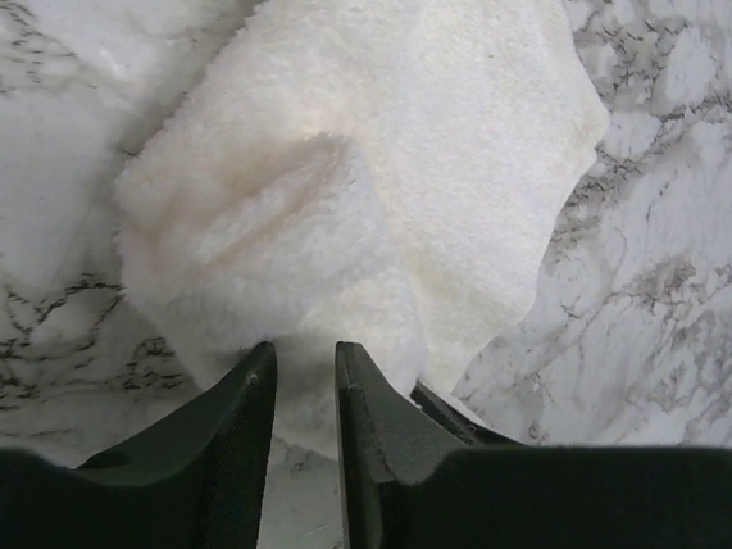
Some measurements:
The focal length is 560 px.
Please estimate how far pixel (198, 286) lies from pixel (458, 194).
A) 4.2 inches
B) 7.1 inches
A
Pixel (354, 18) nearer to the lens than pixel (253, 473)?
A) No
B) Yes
A
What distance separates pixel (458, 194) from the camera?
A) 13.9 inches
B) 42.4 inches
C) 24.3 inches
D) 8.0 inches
D
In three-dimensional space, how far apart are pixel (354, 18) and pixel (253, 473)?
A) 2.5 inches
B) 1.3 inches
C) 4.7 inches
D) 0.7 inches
C
